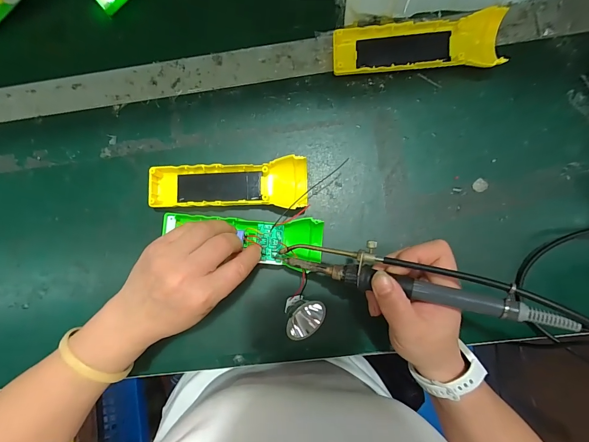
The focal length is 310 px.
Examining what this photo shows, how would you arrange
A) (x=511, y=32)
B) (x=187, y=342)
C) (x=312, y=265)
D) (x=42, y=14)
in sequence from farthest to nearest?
(x=42, y=14), (x=511, y=32), (x=187, y=342), (x=312, y=265)

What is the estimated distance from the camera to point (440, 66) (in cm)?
33.1

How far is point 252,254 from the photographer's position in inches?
10.61

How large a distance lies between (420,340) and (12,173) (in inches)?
17.67

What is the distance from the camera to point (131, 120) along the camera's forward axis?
13.33 inches

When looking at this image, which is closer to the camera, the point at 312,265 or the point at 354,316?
the point at 312,265

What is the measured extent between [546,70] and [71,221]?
20.80 inches

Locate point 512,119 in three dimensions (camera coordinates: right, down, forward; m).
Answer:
(0.224, -0.104, 0.341)

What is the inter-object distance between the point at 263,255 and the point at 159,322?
11.1 centimetres

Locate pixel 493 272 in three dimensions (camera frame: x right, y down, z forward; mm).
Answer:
(196, 52, 320)

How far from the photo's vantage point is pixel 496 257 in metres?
0.325

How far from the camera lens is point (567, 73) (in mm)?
342

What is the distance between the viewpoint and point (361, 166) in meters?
0.334

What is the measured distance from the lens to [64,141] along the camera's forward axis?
33.5 centimetres

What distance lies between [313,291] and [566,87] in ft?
1.085

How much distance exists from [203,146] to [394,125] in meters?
0.206

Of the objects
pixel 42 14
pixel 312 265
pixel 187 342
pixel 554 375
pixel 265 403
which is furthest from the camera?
pixel 554 375

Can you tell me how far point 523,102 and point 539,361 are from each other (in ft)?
2.044

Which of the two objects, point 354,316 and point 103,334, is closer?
point 103,334

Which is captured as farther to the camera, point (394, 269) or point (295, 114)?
point (295, 114)

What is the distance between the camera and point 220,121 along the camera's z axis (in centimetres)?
33.9

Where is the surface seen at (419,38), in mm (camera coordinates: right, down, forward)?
(127, -188, 336)

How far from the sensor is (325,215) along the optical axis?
330 millimetres
